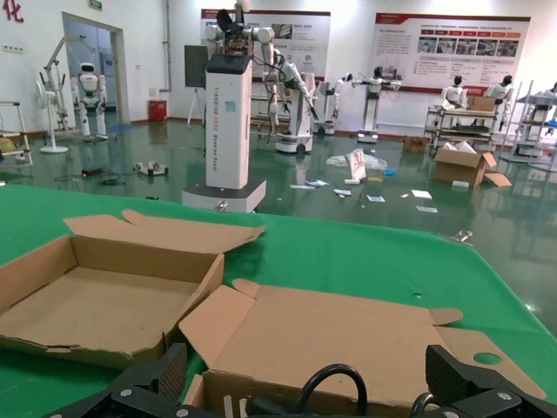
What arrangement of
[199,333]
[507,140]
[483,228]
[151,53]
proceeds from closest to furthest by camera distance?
1. [199,333]
2. [483,228]
3. [507,140]
4. [151,53]

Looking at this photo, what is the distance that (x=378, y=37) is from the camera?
5.939 meters

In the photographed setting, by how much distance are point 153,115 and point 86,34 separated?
68.43 inches

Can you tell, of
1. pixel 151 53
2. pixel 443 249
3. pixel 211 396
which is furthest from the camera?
pixel 151 53

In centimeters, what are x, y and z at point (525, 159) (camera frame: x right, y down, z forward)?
(397.1, -83.1, 546.9)

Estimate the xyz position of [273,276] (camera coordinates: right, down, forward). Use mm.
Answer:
(-11, 105, 547)

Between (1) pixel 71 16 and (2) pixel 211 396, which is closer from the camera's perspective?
(2) pixel 211 396

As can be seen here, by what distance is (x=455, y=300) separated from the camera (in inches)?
20.23

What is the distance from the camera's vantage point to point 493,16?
18.284 feet

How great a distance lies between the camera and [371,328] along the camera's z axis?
0.412m

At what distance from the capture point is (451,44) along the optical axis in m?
5.787

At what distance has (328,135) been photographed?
657.7 centimetres

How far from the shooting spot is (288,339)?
36.3 cm

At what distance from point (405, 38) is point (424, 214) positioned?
4.082 m

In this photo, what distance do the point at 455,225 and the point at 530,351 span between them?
9.596 feet

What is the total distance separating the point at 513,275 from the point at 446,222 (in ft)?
2.948

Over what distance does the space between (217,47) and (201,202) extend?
4.100 feet

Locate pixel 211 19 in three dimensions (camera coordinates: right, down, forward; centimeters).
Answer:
(-130.8, -365.7, 646.3)

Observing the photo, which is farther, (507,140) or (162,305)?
(507,140)

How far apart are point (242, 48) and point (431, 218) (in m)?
2.224

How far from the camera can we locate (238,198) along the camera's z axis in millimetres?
2525

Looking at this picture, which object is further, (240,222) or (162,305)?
(240,222)

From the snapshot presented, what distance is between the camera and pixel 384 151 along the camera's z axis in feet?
19.829
